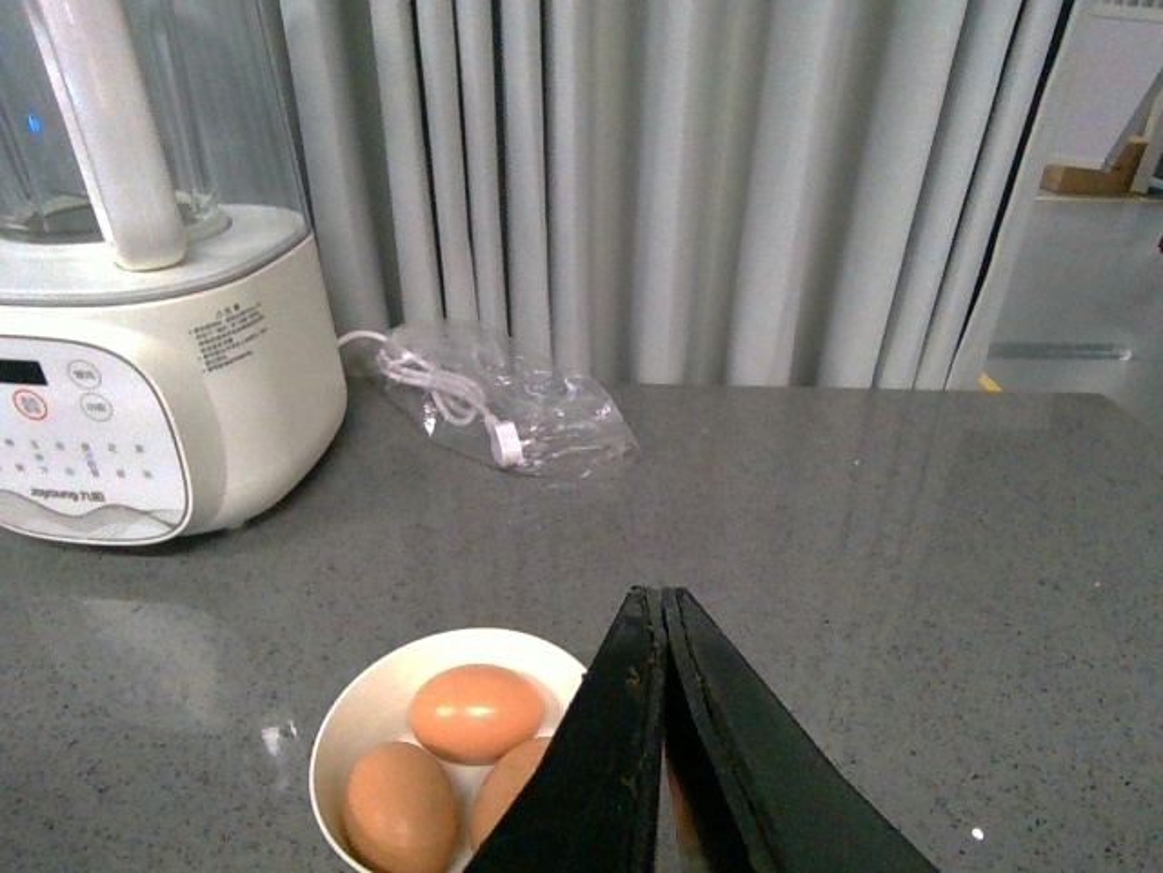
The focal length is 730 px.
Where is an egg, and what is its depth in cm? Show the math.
Location: (402, 826)
Edges: (344, 807), (457, 807)
Size in the image = 457 − 344 = 113 px
Actual size ≈ 4.2 cm
Depth = focal length × actual size ÷ size in the image = 730 × 4.2 ÷ 113 = 27.1 cm
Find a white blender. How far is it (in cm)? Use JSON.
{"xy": [175, 391], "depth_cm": 38.3}
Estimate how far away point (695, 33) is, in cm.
52.4
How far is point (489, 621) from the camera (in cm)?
40.5
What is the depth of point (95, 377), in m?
0.369
